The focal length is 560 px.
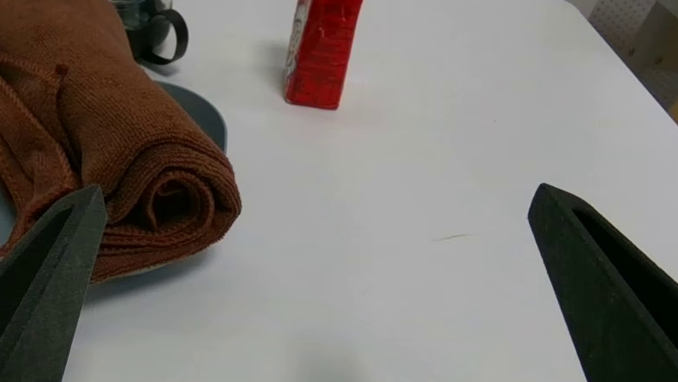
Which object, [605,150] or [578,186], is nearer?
[578,186]

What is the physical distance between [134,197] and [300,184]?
126 mm

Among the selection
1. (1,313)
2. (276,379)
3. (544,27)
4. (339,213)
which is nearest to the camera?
(1,313)

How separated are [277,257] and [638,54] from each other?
2.613 ft

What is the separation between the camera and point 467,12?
21.68 inches

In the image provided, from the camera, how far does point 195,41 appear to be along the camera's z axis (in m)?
0.394

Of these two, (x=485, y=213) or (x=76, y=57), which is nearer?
(x=76, y=57)

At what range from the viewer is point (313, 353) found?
0.218m

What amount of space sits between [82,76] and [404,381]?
16.7 cm

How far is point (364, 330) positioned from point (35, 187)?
5.59 inches

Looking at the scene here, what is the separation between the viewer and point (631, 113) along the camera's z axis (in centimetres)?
45.5

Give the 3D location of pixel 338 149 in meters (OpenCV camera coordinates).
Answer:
(-0.002, -0.024, 0.330)

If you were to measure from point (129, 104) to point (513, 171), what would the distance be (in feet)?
0.800

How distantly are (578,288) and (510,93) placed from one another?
354 mm

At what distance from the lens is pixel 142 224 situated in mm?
192

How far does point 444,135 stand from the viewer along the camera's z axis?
37.0 centimetres

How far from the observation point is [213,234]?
21.3 cm

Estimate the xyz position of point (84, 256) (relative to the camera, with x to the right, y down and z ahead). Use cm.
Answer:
(-4.8, 1.2, 10.0)

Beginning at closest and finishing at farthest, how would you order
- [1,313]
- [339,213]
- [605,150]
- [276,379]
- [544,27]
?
1. [1,313]
2. [276,379]
3. [339,213]
4. [605,150]
5. [544,27]

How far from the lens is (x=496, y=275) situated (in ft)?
0.915

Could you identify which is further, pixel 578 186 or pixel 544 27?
pixel 544 27

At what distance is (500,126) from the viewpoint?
394mm

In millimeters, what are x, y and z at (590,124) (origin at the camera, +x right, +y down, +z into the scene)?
(177, -47, 425)
